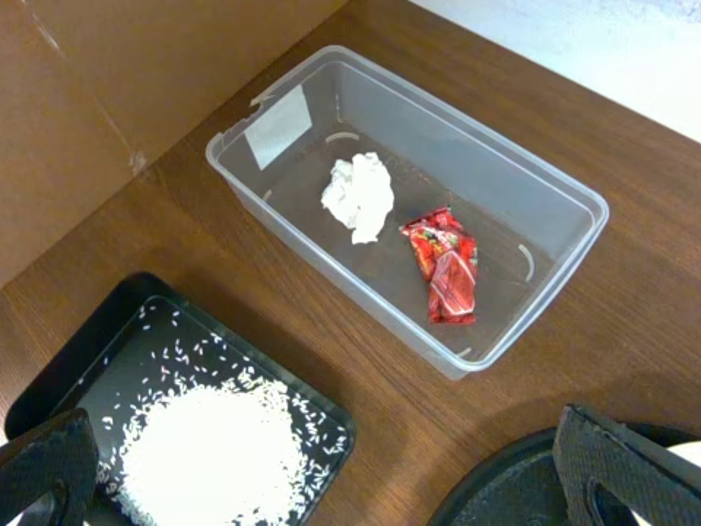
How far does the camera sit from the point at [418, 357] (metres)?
0.435 m
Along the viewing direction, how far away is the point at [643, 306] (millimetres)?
444 mm
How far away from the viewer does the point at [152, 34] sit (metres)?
0.461 m
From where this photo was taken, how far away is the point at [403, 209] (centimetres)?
50.6 cm
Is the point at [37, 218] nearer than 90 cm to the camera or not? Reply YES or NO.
YES
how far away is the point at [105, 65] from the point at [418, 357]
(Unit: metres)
0.404 m
